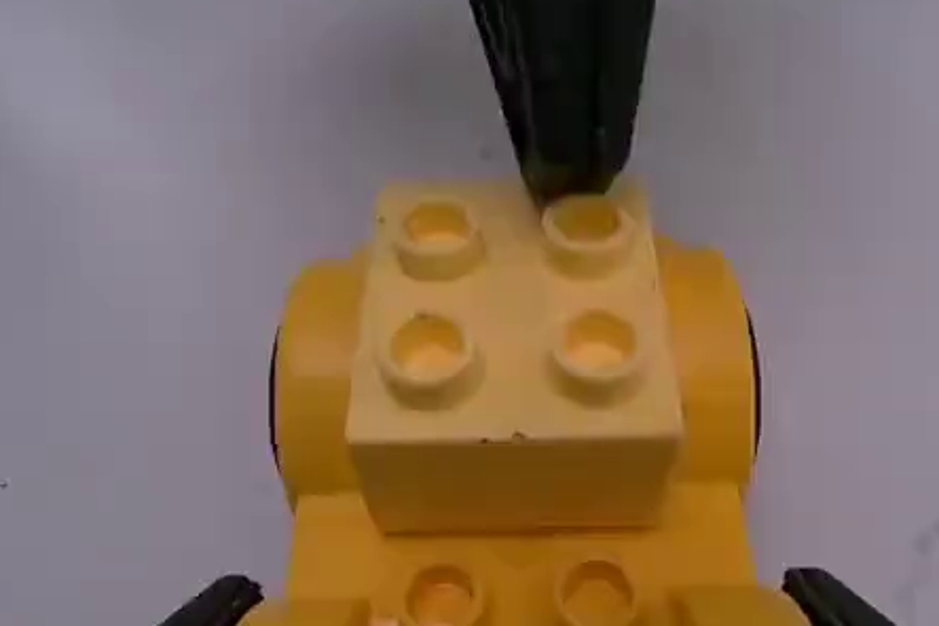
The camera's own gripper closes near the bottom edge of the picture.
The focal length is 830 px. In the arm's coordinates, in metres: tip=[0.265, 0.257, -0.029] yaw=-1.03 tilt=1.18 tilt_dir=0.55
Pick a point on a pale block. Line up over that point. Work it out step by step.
Pale block: at (514, 417)
Going straight down, the gripper lands at: (528, 622)
Offset right in the image ≈ -0.001 m
Offset up in the image ≈ 0.009 m
Image right, in the arm's axes = (cos(yaw), sin(yaw)) = (cos(-1.03), sin(-1.03)) = (0.515, -0.857)
Image up, in the arm's axes = (-sin(yaw), cos(yaw)) = (0.857, 0.515)
Move = offset right × image right + offset up × image up = -0.001 × (0.515, -0.857) + 0.009 × (0.857, 0.515) = (0.007, 0.005) m
Goal = tip + move = (0.265, 0.257) + (0.007, 0.005) = (0.272, 0.262) m
Distance to move = √(0.007² + 0.005²) = 0.009 m
Lined up to begin with (within 0.02 m)? 0.009 < 0.02, so yes
